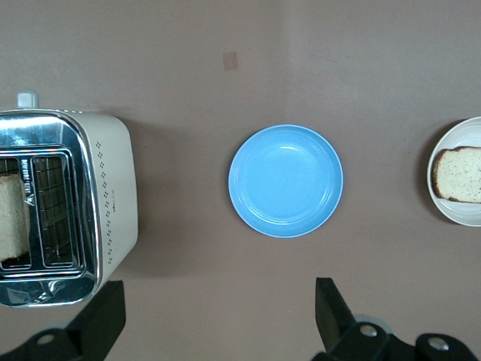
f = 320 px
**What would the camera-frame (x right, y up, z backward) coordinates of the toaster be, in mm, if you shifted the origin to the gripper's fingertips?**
(-197, 71, -221)

